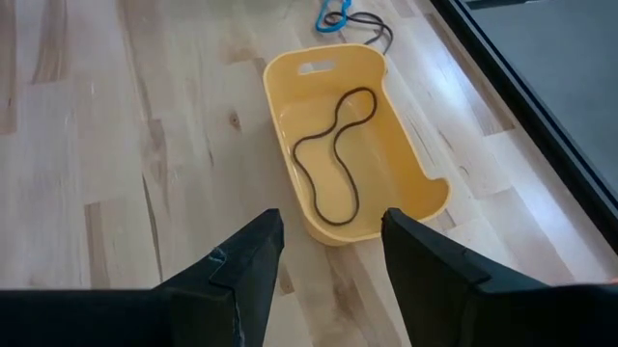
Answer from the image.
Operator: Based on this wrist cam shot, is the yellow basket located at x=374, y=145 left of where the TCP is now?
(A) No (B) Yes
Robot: A
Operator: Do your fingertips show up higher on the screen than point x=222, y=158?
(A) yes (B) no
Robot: B
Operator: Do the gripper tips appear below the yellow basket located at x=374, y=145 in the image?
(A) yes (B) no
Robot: A
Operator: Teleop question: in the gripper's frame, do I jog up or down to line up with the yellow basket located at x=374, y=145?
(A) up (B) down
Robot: B
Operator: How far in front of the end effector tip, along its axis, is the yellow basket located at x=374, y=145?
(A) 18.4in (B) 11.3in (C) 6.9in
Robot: C
